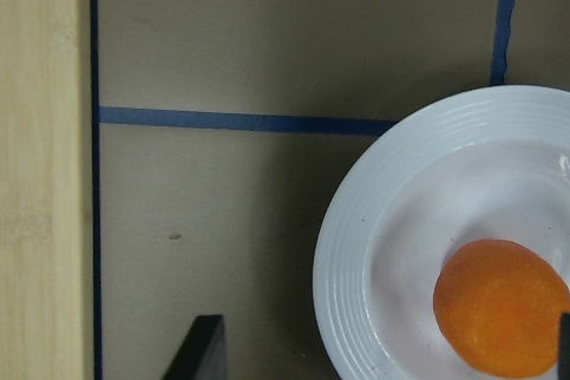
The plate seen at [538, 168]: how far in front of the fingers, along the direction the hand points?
Ignoring sideways offset, the plate seen at [538, 168] is ahead of the fingertips along the gripper's pointing direction by 16.1 cm.
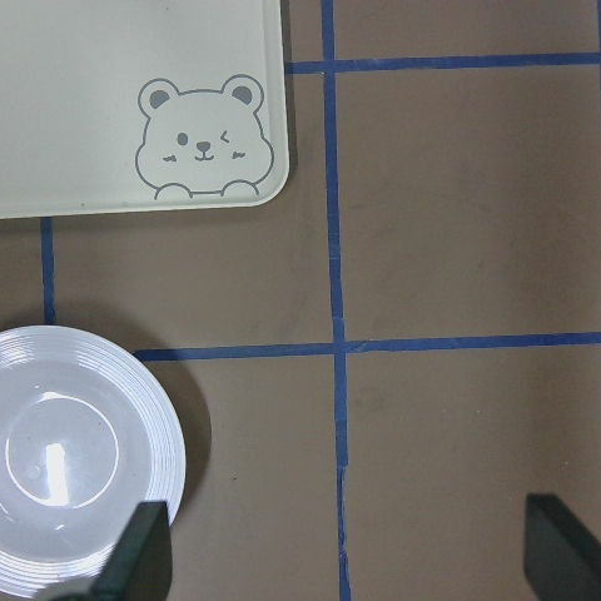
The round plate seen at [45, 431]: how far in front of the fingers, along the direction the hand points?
Ignoring sideways offset, the round plate seen at [45, 431] is ahead of the fingertips along the gripper's pointing direction by 32.1 cm.
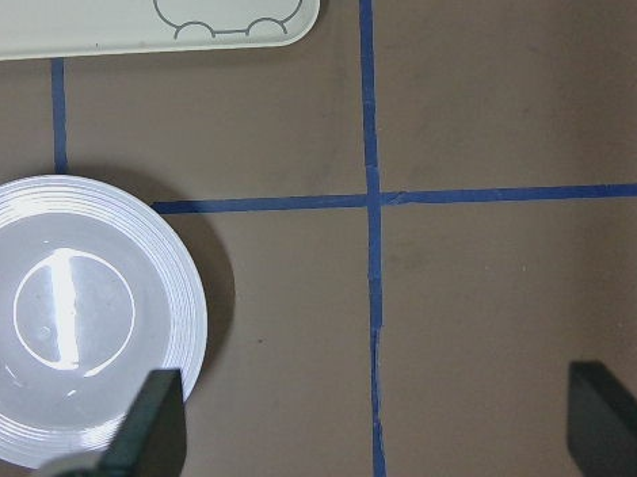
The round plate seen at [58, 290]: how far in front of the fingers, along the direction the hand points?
Ignoring sideways offset, the round plate seen at [58, 290] is ahead of the fingertips along the gripper's pointing direction by 32.3 cm.
